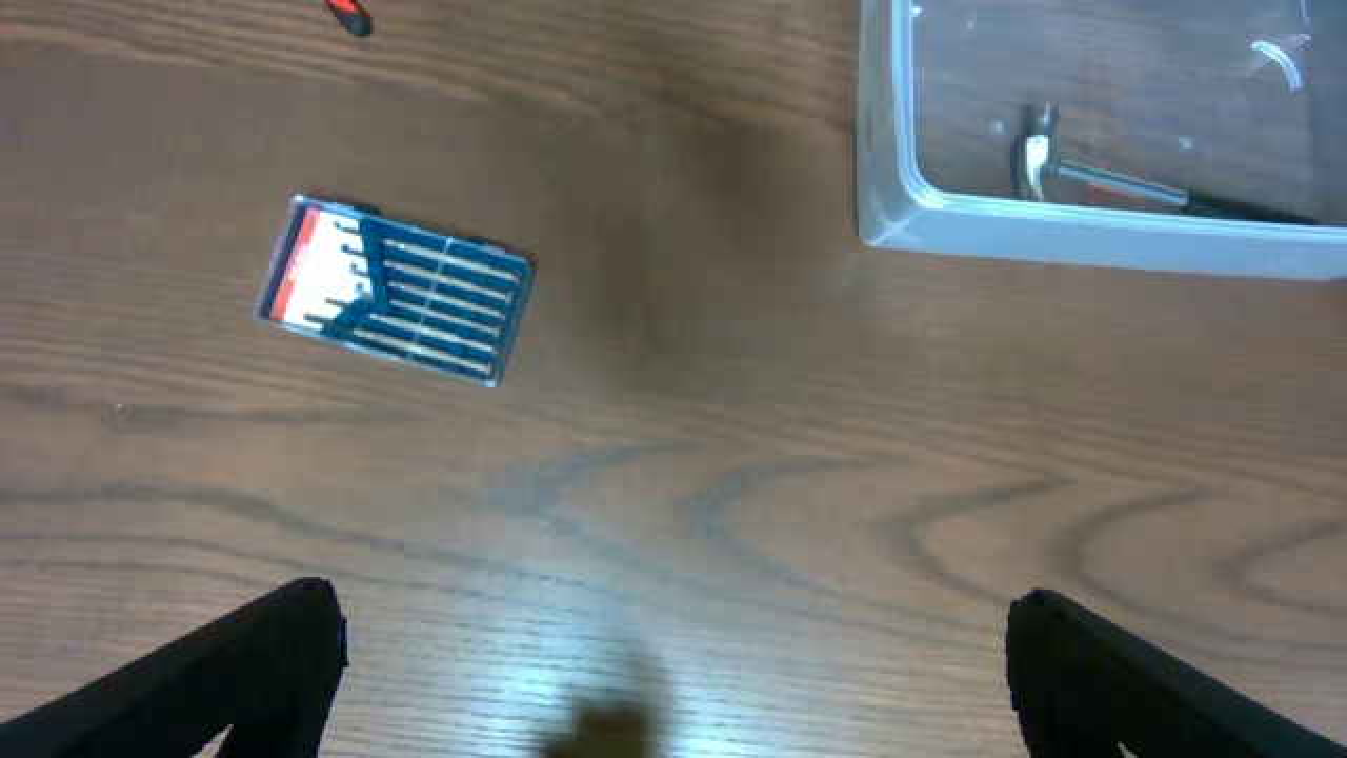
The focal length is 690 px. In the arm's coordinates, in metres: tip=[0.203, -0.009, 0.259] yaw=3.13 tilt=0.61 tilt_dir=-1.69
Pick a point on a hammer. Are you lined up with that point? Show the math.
Hammer: pixel (1040, 161)
Spot straight below the gripper: (635, 518)
Offset right in the picture ≈ 0.230 m
Offset up in the picture ≈ 0.206 m
Picture right, in the arm's axes = (cos(yaw), sin(yaw)) = (cos(3.13), sin(3.13)) = (-1.000, 0.012)
Picture up, in the arm's axes = (-sin(yaw), cos(yaw)) = (-0.012, -1.000)
Move = offset right × picture right + offset up × picture up = 0.230 × (-1.000, 0.012) + 0.206 × (-0.012, -1.000) = (-0.232, -0.203) m
Goal = tip + move = (0.203, -0.009) + (-0.232, -0.203) = (-0.029, -0.212) m
Length of the move = √((-0.232)² + (-0.203)²) = 0.308 m
Lined up (within 0.02 m)? 0.308 ≥ 0.02, so no
